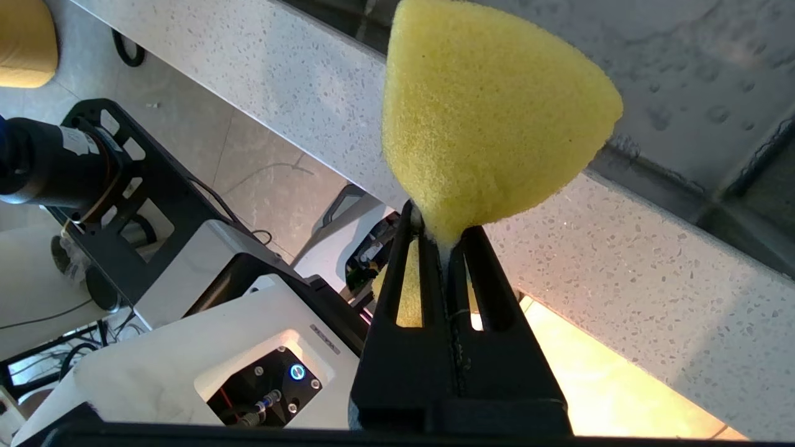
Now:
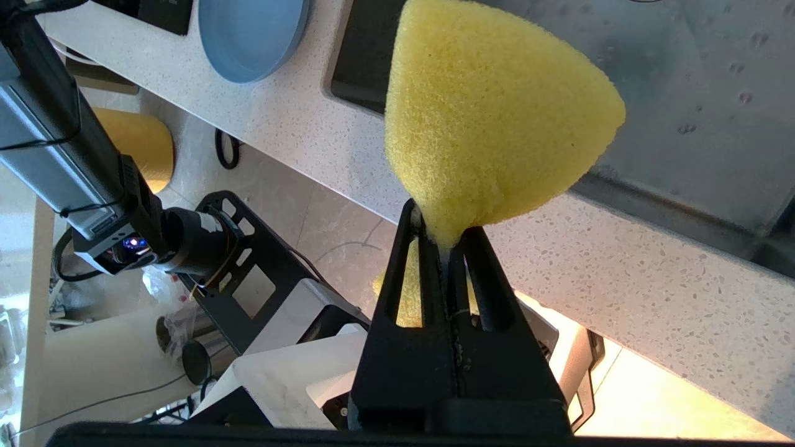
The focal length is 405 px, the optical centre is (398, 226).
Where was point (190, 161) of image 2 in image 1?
[80, 50]
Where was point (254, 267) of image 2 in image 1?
[147, 201]
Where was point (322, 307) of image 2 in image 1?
[232, 255]
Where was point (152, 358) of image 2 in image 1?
[50, 280]
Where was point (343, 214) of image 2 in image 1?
[272, 131]
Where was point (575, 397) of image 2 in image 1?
hidden
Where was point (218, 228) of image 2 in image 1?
[93, 150]
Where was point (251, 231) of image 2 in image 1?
[141, 155]
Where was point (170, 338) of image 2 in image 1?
[69, 259]
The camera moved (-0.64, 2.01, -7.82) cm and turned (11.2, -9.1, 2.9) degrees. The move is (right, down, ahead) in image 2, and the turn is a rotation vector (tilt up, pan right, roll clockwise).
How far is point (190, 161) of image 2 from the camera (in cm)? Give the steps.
Same point in image 1: (80, 50)
Lens distortion: small
Corrected for the turn = (80, 50) rotated by (-11.2, 9.1, -2.9) degrees = (182, 162)
Shift in x = 182 - 190 = -8 px, too small to triangulate
Depth by eye ~ 213.6 cm
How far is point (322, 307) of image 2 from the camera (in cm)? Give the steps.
Same point in image 1: (232, 255)
Lens distortion: small
Corrected for the turn = (232, 255) rotated by (-11.2, 9.1, -2.9) degrees = (303, 340)
Shift in y = 340 - 307 = 33 px
Pixels from centre = 340 - 226 = 114 px
Depth = (focal length * move down - pixels from centre * move ahead) / shift = (405 * 2.01 - 114 * (-7.82)) / 33 = (814.05 - (-891.48)) / 33 = 1705.53 / 33 = 51.7 cm
